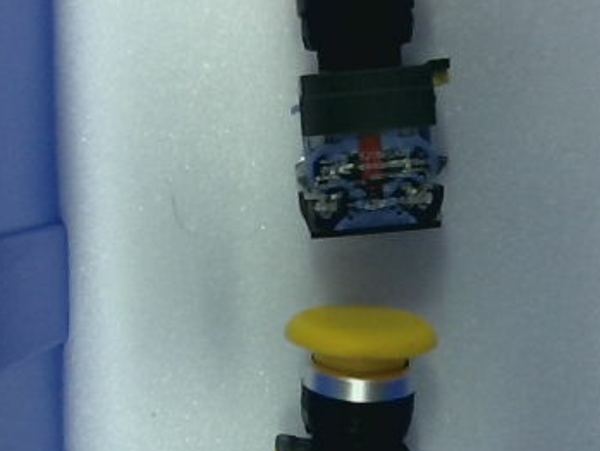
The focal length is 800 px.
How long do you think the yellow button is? ~3.8 centimetres
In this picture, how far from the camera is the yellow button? ~19.5 centimetres
